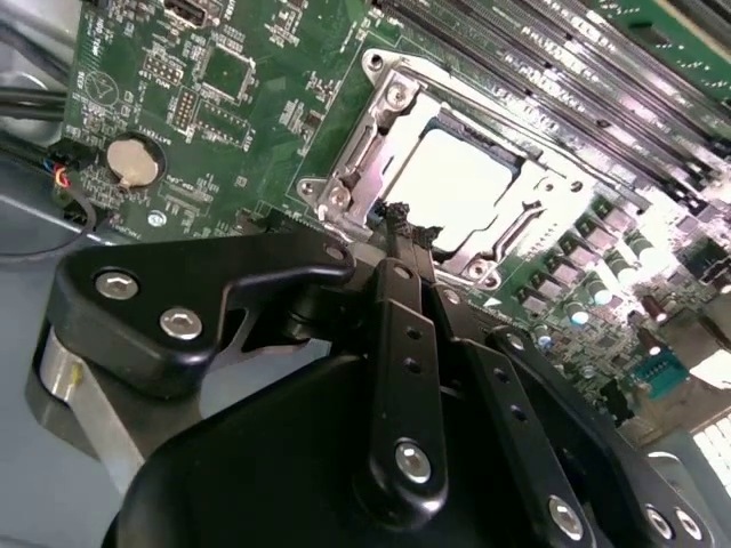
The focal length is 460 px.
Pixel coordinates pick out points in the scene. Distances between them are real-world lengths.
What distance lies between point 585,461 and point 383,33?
0.141 metres

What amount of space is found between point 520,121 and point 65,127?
0.580 ft

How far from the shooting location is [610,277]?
0.207 metres

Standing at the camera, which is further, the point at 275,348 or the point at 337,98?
the point at 337,98

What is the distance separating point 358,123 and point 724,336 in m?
0.186

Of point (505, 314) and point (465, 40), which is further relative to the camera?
point (505, 314)

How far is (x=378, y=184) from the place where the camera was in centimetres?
17.8

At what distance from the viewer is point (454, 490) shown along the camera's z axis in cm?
7.0

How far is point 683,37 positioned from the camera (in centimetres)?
12.8

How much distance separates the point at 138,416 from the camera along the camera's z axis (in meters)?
0.067

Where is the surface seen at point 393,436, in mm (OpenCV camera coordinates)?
(4, 24, 65)

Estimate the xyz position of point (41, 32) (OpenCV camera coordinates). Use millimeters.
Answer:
(-124, -92, 173)

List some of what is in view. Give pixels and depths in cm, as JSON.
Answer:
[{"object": "cpu cover", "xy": [366, 150], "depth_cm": 17.2}]

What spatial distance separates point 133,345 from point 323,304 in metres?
0.050

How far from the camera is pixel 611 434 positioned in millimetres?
95

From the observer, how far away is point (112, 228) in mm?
204

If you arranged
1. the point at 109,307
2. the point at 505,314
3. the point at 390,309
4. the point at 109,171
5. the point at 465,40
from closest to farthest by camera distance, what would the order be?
1. the point at 109,307
2. the point at 390,309
3. the point at 465,40
4. the point at 109,171
5. the point at 505,314

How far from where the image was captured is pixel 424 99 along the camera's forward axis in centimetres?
16.0
